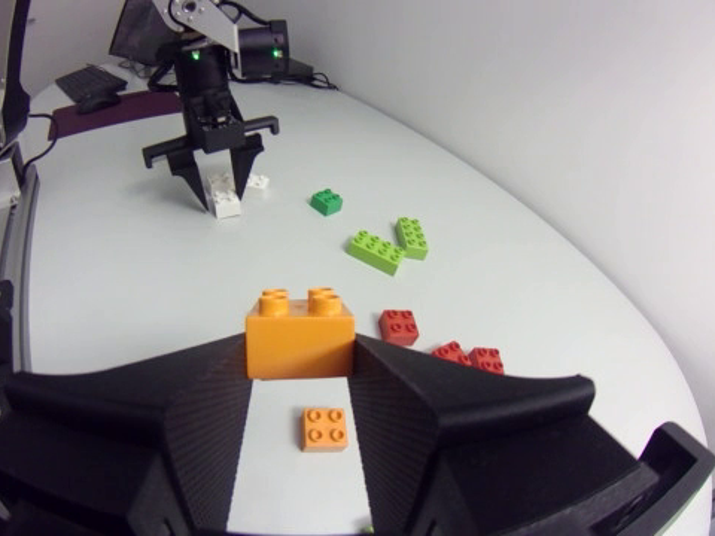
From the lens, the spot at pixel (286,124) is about 682 mm away.
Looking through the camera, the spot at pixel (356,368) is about 92 mm away.
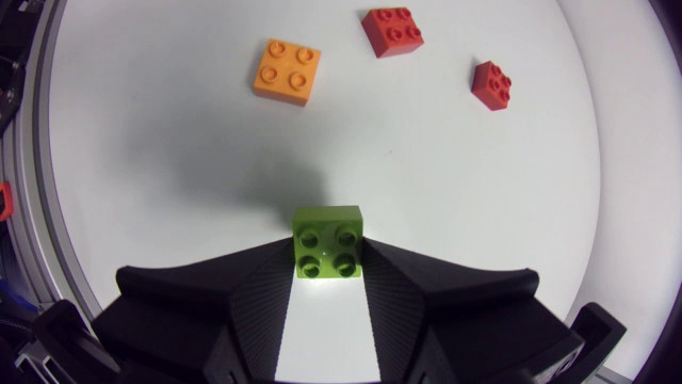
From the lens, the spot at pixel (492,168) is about 184 mm away.
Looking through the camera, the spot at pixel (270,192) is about 143 mm away.
